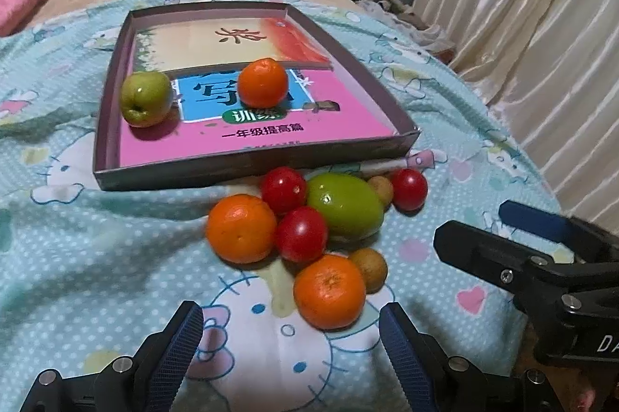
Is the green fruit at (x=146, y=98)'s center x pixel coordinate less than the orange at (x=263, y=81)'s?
Yes

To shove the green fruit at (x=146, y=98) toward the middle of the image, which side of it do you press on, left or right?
Left

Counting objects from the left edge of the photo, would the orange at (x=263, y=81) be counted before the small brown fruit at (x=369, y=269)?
Yes

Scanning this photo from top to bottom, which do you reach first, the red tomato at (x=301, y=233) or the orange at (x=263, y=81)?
The orange

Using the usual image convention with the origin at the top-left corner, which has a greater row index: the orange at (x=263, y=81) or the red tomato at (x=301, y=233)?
The red tomato

